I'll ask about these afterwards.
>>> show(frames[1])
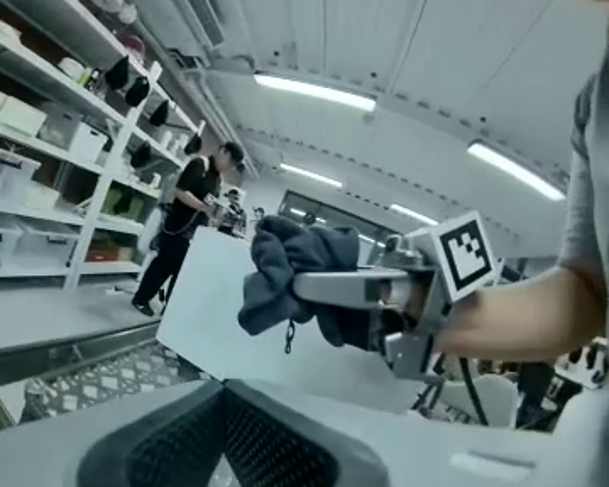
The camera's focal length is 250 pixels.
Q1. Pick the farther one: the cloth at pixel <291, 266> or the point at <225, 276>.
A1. The point at <225, 276>.

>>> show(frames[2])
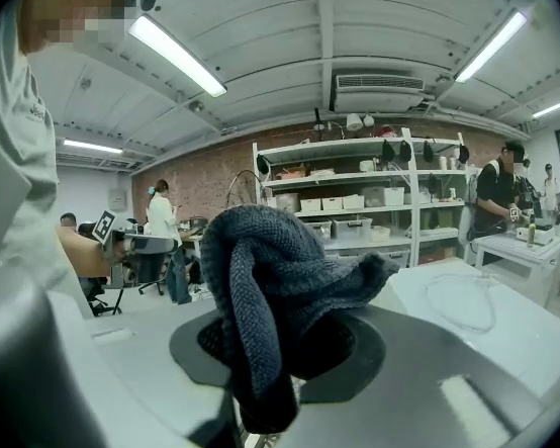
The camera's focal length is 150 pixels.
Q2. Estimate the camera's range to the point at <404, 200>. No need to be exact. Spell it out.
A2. One hundred sixty-seven centimetres.

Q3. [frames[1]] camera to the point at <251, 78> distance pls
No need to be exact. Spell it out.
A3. Two hundred seventy-five centimetres.

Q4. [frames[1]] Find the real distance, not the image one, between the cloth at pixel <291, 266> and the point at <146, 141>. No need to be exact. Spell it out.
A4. Two hundred twenty-three centimetres.

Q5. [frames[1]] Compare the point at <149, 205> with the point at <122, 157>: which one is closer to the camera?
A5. The point at <122, 157>.

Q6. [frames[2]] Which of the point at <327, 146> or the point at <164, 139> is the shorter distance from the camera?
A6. The point at <327, 146>.

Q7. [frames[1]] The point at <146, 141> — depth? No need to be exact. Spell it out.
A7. One hundred eighty-one centimetres.

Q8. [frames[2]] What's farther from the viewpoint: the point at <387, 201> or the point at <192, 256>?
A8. The point at <192, 256>.

